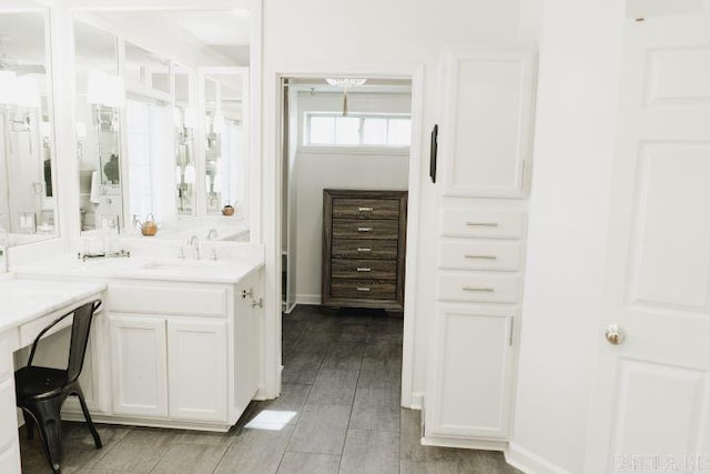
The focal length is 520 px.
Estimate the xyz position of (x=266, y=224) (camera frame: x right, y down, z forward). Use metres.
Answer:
(-0.55, -0.08, 3.24)

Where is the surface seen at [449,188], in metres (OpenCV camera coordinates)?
(0.49, -0.25, 2.68)

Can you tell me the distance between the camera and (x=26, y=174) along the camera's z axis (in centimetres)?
300

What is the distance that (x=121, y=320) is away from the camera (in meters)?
2.82

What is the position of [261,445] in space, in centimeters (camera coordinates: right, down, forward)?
(-50, 112, 279)

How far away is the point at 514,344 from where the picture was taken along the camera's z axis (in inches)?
108

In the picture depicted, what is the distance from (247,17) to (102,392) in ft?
7.57

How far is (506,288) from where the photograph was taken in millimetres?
2717

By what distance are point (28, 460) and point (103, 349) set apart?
0.62 metres

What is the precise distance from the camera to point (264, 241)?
3252mm

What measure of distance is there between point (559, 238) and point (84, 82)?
9.54 feet

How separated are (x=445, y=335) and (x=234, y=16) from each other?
223 cm

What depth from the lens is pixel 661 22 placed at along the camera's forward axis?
1.77 metres

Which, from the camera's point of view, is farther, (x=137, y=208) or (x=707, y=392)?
(x=137, y=208)

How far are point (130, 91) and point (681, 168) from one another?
3.04 meters

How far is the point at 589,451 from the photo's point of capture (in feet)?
6.70

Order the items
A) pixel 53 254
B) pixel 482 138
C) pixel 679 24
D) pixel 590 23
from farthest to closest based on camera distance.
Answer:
pixel 53 254 > pixel 482 138 > pixel 590 23 > pixel 679 24

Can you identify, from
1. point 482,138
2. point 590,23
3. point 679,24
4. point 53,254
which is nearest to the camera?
point 679,24

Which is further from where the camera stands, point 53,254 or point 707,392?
point 53,254

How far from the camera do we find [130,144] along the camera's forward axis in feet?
11.0

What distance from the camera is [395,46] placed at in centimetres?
307

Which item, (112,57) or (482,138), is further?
(112,57)

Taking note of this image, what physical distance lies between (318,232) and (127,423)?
9.84ft
